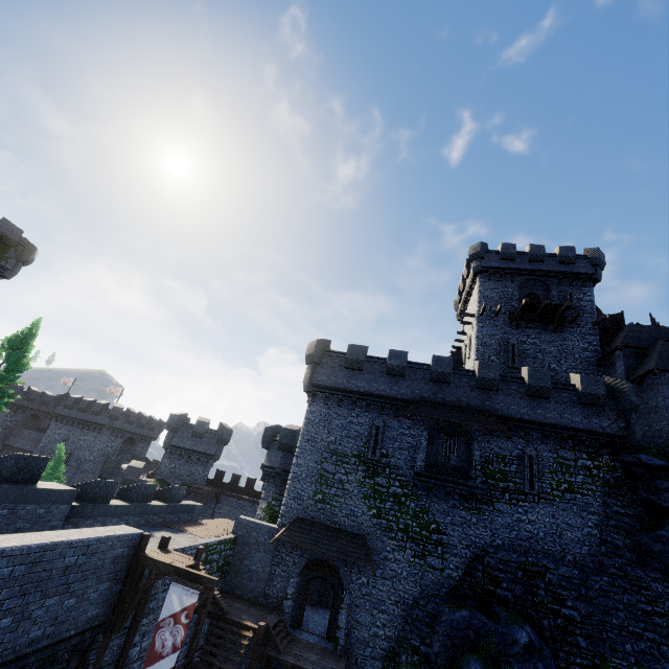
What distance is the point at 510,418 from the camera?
21.1 m

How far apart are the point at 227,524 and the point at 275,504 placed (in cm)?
379

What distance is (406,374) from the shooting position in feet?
77.1

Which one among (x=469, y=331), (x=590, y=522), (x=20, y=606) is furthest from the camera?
(x=469, y=331)

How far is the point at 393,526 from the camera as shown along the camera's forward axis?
1992 cm

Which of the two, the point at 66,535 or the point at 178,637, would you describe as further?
the point at 178,637

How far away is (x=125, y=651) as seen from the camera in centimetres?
1262

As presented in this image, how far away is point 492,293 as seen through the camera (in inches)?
1252

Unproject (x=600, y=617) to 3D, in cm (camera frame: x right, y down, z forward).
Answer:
(1301, 1383, 1636)

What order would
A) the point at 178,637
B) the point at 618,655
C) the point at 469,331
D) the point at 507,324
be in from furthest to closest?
1. the point at 469,331
2. the point at 507,324
3. the point at 618,655
4. the point at 178,637

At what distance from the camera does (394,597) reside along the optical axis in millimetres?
18422

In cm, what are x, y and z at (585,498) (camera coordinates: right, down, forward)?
(1426, 928, 1897)

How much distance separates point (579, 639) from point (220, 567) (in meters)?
18.6

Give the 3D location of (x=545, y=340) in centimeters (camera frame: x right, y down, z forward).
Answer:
(1824, 50, 2897)

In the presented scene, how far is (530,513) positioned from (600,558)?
11.7 ft

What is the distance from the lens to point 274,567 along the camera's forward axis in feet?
65.6

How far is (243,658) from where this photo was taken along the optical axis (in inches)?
719

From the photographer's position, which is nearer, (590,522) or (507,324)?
(590,522)

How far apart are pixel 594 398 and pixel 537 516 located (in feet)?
25.9

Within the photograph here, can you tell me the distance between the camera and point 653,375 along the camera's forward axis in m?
21.5

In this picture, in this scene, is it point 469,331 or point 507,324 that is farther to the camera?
point 469,331

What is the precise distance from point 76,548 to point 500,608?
18147mm

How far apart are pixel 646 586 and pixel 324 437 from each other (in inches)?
716
